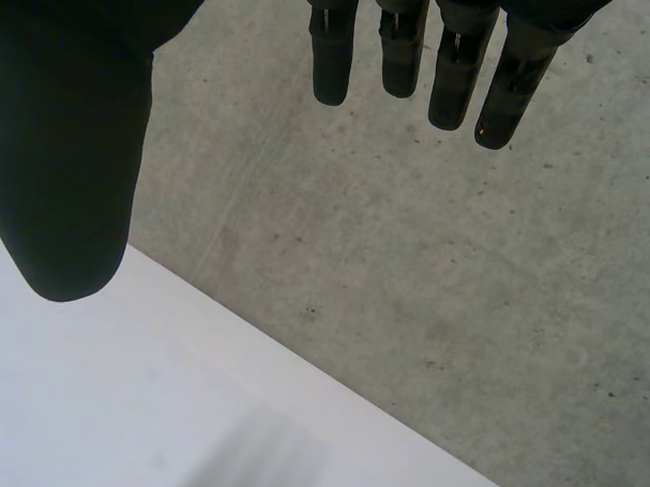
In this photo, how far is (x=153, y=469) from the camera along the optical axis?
1.158 ft

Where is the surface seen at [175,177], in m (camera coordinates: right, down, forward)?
(-0.259, -0.115, 0.723)

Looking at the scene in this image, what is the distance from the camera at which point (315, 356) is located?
69.5 centimetres

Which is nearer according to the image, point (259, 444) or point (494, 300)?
point (259, 444)

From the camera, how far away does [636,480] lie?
2.001 ft

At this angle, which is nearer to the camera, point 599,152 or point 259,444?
point 259,444

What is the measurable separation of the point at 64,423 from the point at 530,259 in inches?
23.42

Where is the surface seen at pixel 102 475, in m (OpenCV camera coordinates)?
(-0.174, 0.182, 0.325)

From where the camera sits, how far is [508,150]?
1.989ft

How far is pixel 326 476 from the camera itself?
45.9 cm

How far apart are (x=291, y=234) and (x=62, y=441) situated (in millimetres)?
425

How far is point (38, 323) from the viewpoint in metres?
0.44

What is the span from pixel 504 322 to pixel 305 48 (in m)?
0.52

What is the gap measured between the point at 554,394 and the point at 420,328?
0.21m

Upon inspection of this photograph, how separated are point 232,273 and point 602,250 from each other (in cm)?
56.0

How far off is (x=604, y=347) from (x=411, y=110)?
439 mm

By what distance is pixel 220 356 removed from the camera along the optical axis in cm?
56.7

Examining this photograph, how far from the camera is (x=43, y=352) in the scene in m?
0.41

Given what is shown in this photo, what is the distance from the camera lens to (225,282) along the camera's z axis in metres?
0.72

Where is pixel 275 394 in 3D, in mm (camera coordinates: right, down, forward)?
(-65, 200, 557)
